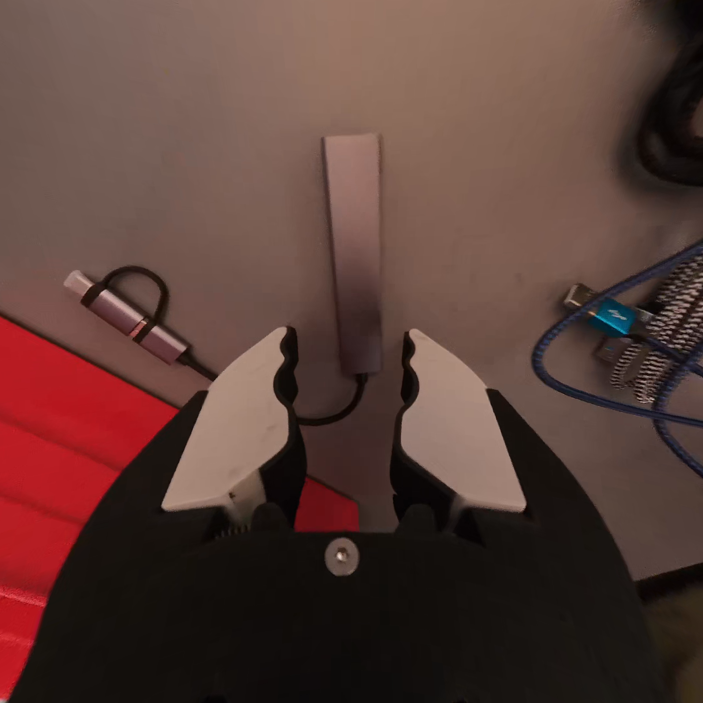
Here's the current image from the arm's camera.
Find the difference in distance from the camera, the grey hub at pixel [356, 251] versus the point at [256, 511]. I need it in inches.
2.8 in
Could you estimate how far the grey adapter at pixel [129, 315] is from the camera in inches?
5.8 in
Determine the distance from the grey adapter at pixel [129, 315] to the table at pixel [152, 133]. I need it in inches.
3.2 in
